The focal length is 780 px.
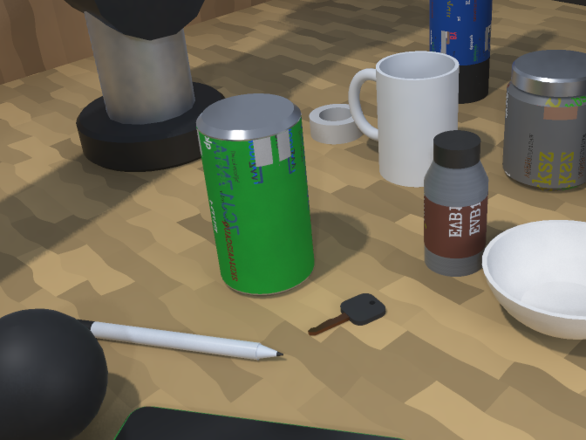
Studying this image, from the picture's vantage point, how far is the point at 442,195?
1.631 ft

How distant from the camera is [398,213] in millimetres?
603

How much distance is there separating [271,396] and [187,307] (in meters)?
0.11

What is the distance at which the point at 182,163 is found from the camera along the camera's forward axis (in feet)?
2.31

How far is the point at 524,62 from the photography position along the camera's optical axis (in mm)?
598

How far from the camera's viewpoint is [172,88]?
2.304 feet

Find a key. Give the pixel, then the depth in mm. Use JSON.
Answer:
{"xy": [354, 312], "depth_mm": 496}

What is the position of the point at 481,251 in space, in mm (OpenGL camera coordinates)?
(128, -22, -524)

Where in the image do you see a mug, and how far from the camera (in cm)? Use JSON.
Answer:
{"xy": [408, 111], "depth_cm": 60.4}

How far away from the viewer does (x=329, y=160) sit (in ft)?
2.27

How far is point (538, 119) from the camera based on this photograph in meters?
0.58

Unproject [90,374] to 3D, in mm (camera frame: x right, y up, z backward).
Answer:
(-103, -79, -402)

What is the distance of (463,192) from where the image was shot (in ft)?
1.61

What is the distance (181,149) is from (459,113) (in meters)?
0.27

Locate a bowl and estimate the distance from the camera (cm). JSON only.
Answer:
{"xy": [572, 278], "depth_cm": 50.3}

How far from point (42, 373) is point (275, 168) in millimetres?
179
